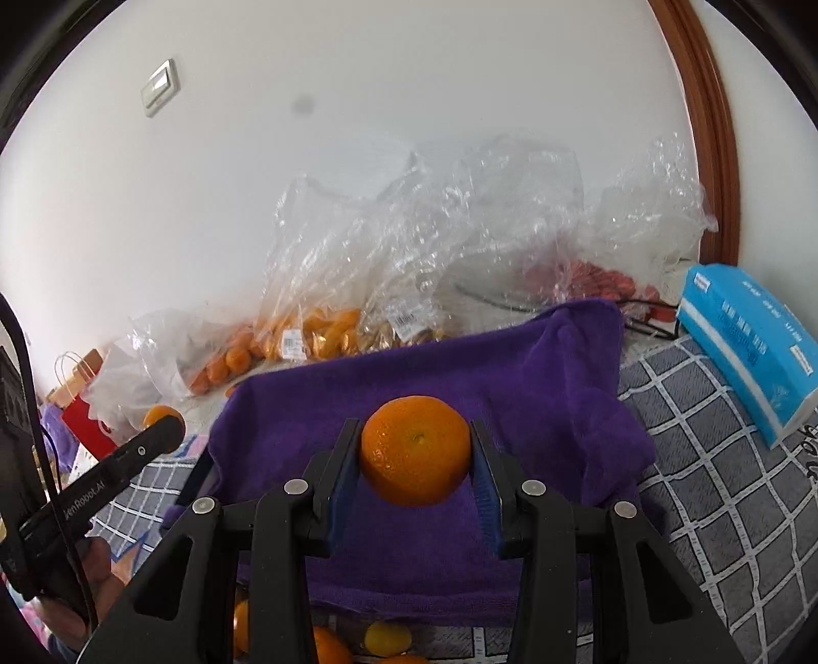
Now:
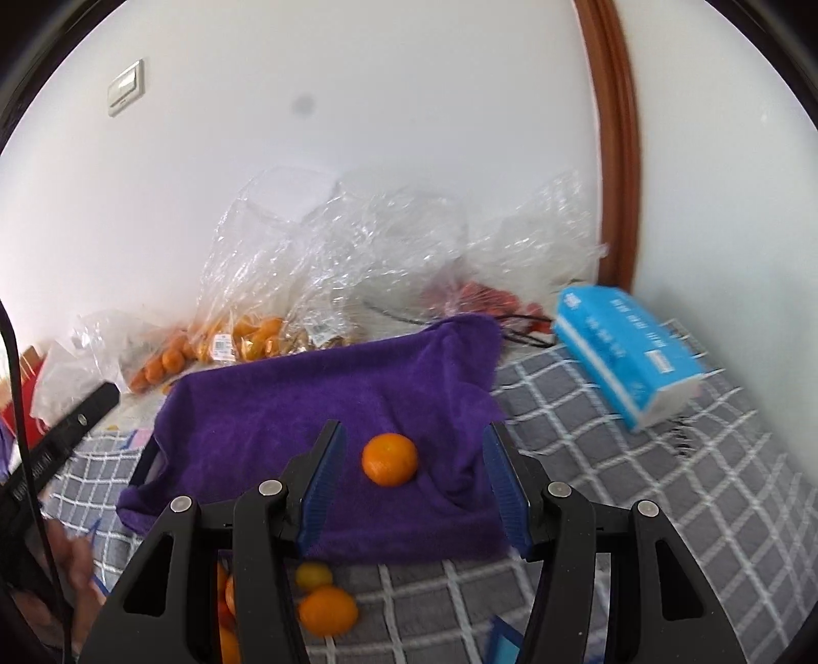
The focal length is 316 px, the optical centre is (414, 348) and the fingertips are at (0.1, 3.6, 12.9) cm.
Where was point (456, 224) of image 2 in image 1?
[566, 188]
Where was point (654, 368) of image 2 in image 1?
[801, 367]
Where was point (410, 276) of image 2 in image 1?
[514, 252]
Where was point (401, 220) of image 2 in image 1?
[496, 185]
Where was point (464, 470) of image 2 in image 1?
[594, 506]
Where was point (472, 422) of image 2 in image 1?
[608, 443]
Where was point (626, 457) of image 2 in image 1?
[764, 481]
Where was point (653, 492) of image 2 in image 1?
[785, 525]
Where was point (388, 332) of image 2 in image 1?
[489, 322]
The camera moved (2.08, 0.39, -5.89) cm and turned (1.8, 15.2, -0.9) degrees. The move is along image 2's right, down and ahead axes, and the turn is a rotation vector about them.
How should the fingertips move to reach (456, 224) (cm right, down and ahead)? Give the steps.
Match in image 1: (566, 188)
Lens distortion: too large to triangulate
Estimated depth: about 27.2 cm
Right of the camera: about 3.8 cm
Down from the camera: about -11.3 cm
Offset = (right, down, depth) - fingertips = (3.8, -11.3, 27.2) - (0.1, 3.6, 12.9) = (3.7, -14.9, 14.3) cm
Between the fingers? no
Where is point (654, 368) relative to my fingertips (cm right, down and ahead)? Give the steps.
Match in image 1: (801, 367)
Lens distortion: too large to triangulate
Estimated depth: about 19.5 cm
Right of the camera: about 18.8 cm
Down from the camera: about 1.6 cm
Offset = (right, down, depth) - fingertips = (18.8, 1.6, 19.5) - (0.1, 3.6, 12.9) = (18.7, -2.0, 6.6) cm
Between the fingers? no
